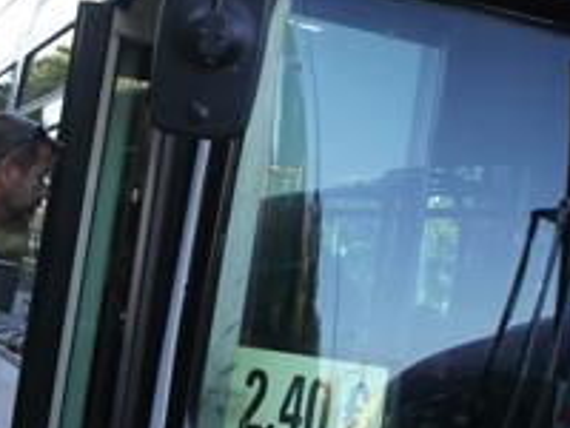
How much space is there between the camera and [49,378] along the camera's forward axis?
13.3ft

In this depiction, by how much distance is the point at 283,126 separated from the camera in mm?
2785

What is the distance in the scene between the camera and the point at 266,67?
9.17 feet

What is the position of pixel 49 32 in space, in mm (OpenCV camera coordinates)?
(-878, -673, 5270)

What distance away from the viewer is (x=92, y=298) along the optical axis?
4191mm

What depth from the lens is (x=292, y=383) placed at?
2713mm

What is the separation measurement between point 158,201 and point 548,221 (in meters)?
0.81

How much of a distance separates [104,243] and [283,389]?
5.28ft

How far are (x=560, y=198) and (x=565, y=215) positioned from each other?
0.05 meters

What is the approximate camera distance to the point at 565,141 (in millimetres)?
2901

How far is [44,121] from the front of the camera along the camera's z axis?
4.84 m

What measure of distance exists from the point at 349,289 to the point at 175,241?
0.38 meters

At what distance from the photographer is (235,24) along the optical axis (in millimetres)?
2630

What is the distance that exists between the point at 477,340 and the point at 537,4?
71 cm

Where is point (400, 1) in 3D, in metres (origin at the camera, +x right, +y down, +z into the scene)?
(0.23, -0.43, 2.86)

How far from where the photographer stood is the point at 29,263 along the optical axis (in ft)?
15.6

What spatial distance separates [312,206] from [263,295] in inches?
7.9

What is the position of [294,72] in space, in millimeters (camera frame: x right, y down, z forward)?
(20, -279, 2799)
